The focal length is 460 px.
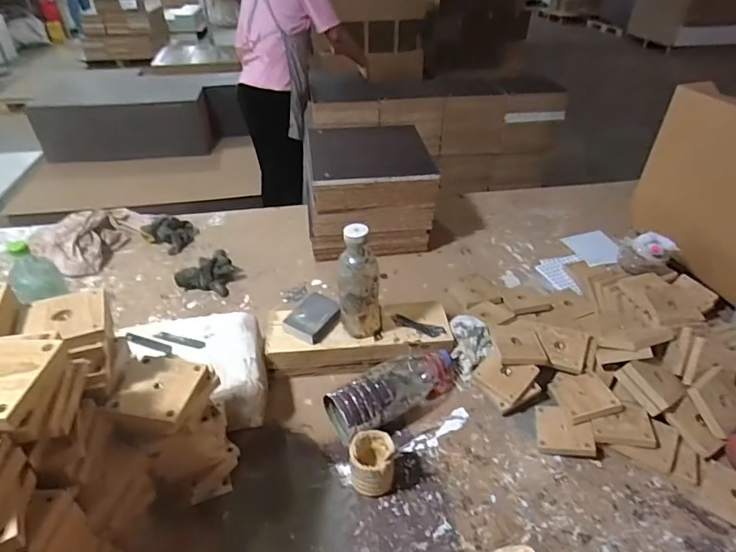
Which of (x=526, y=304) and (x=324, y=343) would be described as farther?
(x=526, y=304)

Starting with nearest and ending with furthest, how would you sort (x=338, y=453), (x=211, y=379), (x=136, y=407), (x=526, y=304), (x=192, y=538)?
(x=136, y=407) < (x=211, y=379) < (x=192, y=538) < (x=338, y=453) < (x=526, y=304)

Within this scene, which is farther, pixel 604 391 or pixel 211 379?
pixel 604 391

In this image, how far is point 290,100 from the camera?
203.9cm

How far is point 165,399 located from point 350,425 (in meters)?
0.297

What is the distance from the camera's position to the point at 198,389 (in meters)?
0.525

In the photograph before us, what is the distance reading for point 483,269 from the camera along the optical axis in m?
1.141

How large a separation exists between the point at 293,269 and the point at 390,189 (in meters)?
0.294

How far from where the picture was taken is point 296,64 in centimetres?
206.0

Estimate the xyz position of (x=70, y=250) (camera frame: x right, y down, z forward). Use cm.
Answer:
(-69.5, -6.1, 106.3)

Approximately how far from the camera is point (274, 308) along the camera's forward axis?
0.999 m

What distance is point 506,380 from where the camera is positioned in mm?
812

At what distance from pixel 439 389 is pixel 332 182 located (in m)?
0.502

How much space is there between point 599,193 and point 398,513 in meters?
1.053

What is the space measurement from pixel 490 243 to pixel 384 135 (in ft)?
1.316

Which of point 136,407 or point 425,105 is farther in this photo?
point 425,105

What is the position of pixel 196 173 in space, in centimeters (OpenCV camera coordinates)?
(-97.5, -58.4, 260.1)

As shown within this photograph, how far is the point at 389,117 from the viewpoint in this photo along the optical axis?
207.6 centimetres

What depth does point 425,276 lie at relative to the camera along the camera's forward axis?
1.105 m

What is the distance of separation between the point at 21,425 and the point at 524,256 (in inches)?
42.49

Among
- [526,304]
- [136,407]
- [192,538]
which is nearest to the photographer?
[136,407]

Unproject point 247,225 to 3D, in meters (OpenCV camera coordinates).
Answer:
(-0.317, -0.133, 1.210)

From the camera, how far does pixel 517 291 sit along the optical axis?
106.8 centimetres
